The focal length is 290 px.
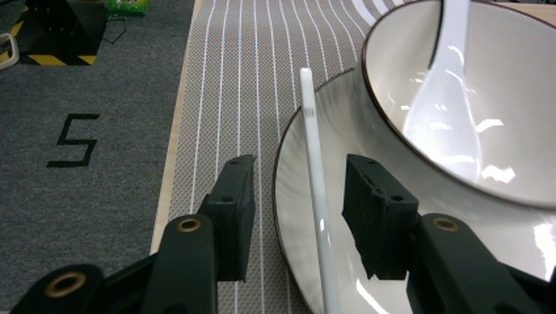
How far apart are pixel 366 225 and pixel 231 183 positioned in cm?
4.1

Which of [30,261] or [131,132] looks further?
[131,132]

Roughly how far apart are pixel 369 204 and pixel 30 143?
113.7 cm

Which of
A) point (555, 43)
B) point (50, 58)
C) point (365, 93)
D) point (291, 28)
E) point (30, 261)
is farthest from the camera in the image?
point (50, 58)

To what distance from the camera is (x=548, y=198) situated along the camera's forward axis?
0.125m

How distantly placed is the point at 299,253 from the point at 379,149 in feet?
0.194

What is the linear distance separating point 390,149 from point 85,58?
1283 mm

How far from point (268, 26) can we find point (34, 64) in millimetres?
1216

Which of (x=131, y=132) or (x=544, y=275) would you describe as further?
(x=131, y=132)

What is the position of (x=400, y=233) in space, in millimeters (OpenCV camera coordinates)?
(32, 20, 73)

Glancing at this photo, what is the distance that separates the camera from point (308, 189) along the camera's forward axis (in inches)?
6.09

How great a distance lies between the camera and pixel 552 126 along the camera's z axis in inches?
5.42

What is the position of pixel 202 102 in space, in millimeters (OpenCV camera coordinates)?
(-51, -37, 194)

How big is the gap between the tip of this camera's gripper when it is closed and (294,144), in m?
0.038

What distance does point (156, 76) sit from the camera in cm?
105.1

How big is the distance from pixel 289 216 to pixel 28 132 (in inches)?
44.08

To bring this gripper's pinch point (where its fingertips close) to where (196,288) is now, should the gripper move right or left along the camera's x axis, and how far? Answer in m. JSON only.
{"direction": "left", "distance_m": 0.024}

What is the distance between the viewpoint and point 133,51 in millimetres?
1106

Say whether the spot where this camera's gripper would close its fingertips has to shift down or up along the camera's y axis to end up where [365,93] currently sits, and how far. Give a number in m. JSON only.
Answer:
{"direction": "up", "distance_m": 0.033}

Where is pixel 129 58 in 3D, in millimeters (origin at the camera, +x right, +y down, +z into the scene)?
(-569, -383, 1087)

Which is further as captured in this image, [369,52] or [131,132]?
[131,132]

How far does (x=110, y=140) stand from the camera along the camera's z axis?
0.909 metres

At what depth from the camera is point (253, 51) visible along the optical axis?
8.66 inches

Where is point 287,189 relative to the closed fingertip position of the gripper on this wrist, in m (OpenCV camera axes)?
(-0.004, 0.008, 0.025)

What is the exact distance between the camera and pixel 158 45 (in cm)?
113.3

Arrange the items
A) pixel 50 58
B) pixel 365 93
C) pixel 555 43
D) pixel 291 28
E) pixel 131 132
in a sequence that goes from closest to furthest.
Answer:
1. pixel 365 93
2. pixel 555 43
3. pixel 291 28
4. pixel 131 132
5. pixel 50 58

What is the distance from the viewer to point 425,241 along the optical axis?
64 millimetres
